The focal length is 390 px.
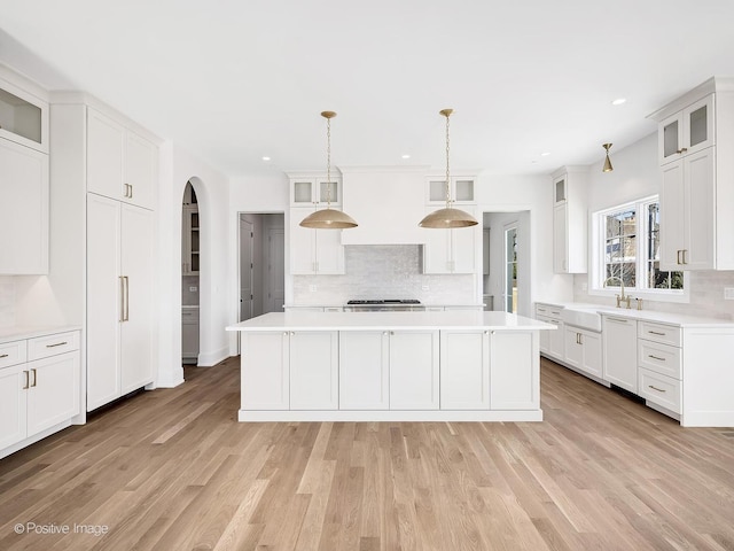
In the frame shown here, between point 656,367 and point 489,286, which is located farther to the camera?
point 489,286

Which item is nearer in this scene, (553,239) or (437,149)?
(437,149)

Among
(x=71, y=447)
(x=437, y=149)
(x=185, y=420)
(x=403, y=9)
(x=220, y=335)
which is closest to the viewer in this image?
(x=403, y=9)

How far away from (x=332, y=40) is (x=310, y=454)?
2.80m

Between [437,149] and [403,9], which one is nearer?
[403,9]

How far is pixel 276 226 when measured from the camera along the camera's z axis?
8.05 meters

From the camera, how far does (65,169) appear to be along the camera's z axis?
3.33 meters

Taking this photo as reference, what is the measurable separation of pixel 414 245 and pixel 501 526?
4.47m

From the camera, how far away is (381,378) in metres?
3.41

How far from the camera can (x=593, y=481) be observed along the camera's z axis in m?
2.39

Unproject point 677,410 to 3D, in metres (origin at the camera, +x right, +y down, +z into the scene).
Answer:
(2.56, 1.11, 3.26)

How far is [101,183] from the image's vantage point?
11.7ft

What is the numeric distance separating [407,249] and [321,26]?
158 inches

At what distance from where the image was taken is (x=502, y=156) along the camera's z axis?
203 inches

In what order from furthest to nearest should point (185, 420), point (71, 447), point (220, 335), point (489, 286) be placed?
point (489, 286) > point (220, 335) > point (185, 420) > point (71, 447)

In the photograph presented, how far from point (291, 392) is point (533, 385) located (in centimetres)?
208

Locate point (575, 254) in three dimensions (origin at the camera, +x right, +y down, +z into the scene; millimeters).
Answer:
(2962, -302, 5621)

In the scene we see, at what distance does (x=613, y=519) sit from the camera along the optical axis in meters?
2.02

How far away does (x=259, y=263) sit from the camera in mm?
7730

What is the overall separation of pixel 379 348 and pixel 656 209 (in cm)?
367

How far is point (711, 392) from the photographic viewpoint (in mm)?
3223

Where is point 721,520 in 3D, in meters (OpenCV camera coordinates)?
(1.80, 1.24, 2.00)

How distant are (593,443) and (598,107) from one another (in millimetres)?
2908
